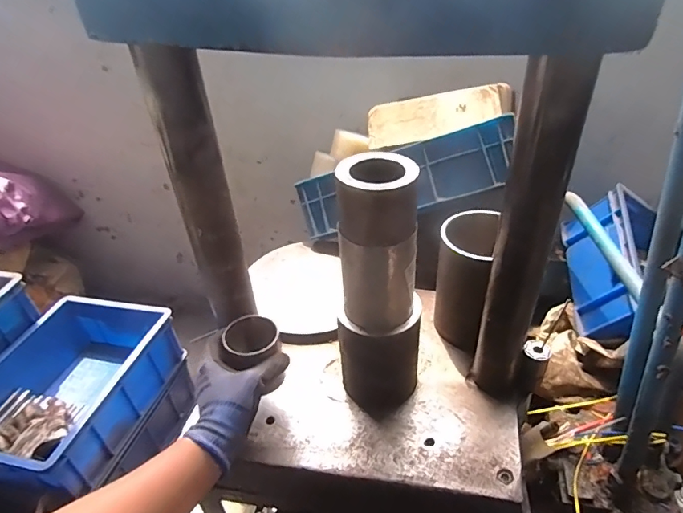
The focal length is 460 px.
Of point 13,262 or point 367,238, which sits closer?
point 367,238

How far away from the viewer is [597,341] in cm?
78.1

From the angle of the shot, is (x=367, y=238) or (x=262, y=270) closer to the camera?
(x=367, y=238)

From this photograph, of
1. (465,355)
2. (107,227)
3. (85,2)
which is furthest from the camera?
(107,227)

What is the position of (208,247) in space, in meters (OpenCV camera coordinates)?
(-0.170, -0.010, 0.613)

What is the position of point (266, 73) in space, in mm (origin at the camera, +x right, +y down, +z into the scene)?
(-165, -412, 1085)

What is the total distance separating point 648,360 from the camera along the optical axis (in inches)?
20.23

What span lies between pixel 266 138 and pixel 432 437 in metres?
0.832

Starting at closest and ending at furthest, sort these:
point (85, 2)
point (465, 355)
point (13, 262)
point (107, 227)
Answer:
point (85, 2)
point (465, 355)
point (13, 262)
point (107, 227)

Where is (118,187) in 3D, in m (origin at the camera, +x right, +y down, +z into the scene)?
(-0.623, -0.191, 1.369)

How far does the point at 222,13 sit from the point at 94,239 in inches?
47.57

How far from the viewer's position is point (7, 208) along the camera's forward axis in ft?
3.713

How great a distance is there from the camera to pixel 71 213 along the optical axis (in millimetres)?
1359

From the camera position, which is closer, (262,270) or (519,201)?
(519,201)

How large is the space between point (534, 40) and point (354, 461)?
510 mm

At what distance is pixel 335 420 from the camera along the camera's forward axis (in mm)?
638

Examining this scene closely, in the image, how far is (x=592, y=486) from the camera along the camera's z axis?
0.615m

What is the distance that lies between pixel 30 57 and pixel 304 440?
1150mm

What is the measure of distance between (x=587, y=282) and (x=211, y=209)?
2.266ft

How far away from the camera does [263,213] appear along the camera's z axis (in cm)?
126.6

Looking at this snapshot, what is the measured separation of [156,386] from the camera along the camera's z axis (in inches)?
41.17

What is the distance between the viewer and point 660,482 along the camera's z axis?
0.606 metres

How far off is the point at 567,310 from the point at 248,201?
82.1cm
